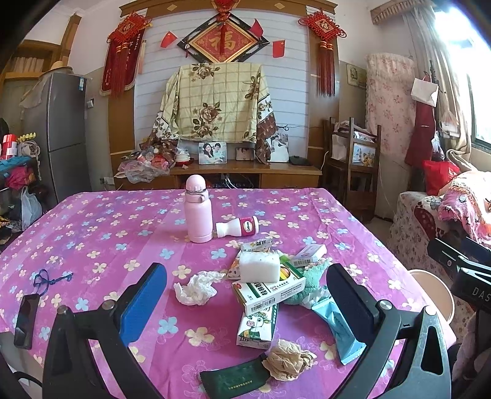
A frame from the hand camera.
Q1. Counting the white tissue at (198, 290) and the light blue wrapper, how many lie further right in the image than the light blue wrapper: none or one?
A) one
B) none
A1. B) none

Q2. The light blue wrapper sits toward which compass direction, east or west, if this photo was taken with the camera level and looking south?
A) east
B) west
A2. B) west

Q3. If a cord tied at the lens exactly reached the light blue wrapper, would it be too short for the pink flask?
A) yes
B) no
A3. A) yes

